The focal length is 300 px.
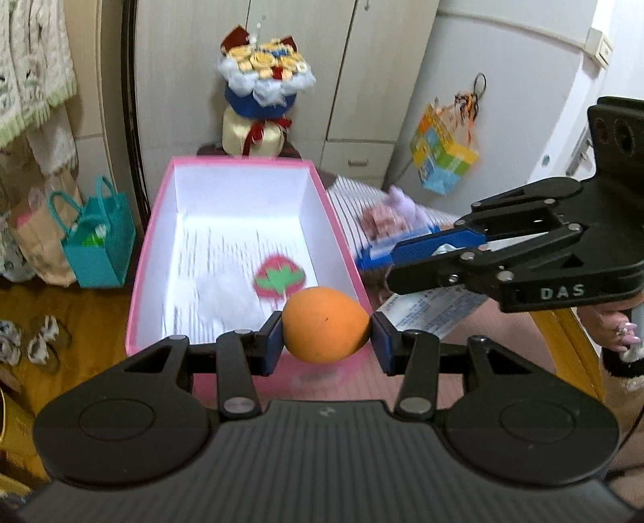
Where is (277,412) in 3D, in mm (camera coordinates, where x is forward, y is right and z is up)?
(56, -10, -35)

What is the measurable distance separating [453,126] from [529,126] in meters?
0.253

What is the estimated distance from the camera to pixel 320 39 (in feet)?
2.717

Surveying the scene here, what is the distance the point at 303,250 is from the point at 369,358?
0.608 ft

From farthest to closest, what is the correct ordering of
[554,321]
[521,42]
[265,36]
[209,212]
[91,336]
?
[554,321], [91,336], [265,36], [521,42], [209,212]

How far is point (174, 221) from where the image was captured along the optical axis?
1.298ft

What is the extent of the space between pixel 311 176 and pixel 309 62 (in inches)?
27.69

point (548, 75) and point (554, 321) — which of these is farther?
point (554, 321)

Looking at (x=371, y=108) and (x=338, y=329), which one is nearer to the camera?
(x=338, y=329)

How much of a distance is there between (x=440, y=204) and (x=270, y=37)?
83.4 cm

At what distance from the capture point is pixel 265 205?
45.3 cm

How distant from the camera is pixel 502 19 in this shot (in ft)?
2.017

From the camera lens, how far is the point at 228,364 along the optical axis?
8.0 centimetres

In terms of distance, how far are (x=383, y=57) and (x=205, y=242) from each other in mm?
965

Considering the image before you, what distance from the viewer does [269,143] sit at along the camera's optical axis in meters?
0.828

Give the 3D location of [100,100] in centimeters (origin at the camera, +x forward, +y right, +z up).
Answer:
(74.9, -80.6, 52.8)

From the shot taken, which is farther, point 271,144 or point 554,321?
point 554,321

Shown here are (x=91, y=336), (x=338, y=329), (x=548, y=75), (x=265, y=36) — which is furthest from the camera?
(x=91, y=336)

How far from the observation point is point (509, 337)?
1.321ft

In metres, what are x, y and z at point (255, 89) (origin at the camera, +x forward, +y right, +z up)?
(0.640, -0.168, 0.382)

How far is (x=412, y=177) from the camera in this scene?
1.216 m

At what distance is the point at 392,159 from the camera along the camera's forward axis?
135.3cm

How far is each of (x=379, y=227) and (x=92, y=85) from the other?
1070 mm
